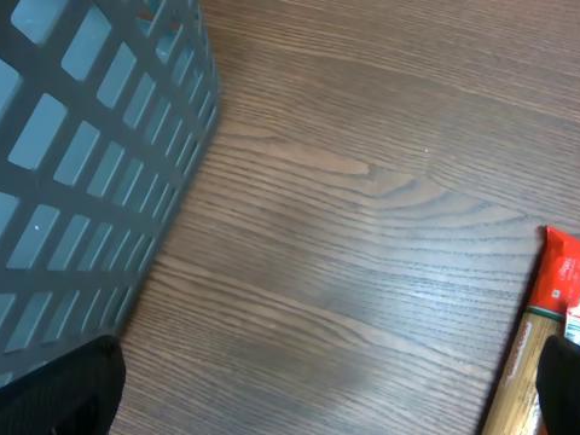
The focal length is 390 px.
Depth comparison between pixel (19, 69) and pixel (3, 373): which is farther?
pixel (3, 373)
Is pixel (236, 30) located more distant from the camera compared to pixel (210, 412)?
yep
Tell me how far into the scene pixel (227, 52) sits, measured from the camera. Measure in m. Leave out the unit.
0.356
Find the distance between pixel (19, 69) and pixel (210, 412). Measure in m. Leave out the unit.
0.261
